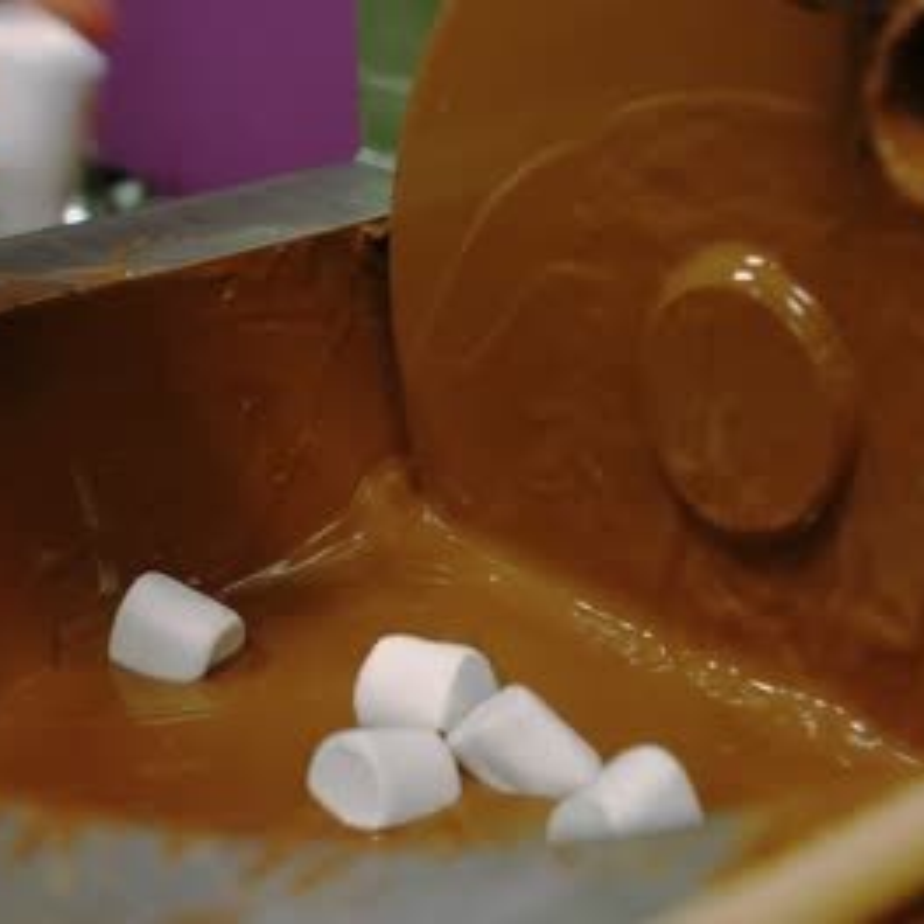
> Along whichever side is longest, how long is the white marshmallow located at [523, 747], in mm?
about 30 mm
